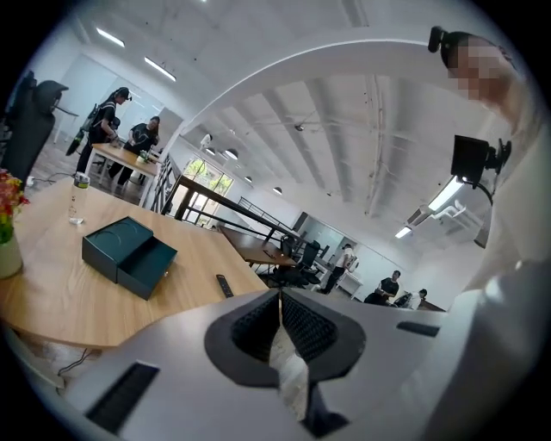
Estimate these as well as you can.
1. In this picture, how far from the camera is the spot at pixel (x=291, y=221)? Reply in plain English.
Seen from the camera, the spot at pixel (x=291, y=221) lies at a depth of 700.7 centimetres.
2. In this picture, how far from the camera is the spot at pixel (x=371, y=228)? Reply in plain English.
Seen from the camera, the spot at pixel (x=371, y=228) lies at a depth of 505.3 centimetres.
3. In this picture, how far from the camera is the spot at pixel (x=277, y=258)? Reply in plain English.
Seen from the camera, the spot at pixel (x=277, y=258) lies at a depth of 150.6 centimetres.
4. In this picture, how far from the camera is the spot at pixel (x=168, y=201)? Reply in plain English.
Seen from the camera, the spot at pixel (x=168, y=201) lies at a depth of 93.6 centimetres.
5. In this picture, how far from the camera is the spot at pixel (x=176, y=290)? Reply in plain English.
Seen from the camera, the spot at pixel (x=176, y=290) lies at a depth of 34.7 centimetres.
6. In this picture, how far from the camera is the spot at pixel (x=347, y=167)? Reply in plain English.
Seen from the camera, the spot at pixel (x=347, y=167) lies at a depth of 369.4 centimetres.
